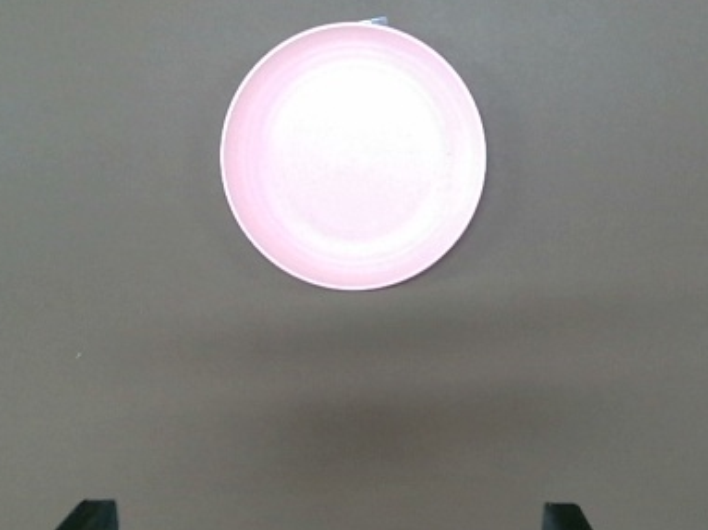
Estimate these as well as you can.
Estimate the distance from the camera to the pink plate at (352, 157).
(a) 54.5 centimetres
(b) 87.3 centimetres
(a)
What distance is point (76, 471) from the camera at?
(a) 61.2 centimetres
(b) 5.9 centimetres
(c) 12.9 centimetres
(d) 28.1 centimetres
(a)
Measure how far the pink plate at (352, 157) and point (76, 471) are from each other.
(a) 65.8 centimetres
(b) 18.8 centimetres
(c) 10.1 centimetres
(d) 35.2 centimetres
(d)
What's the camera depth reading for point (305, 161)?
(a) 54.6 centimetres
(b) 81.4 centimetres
(a)
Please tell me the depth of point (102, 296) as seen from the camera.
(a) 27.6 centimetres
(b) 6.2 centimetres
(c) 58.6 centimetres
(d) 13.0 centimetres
(c)
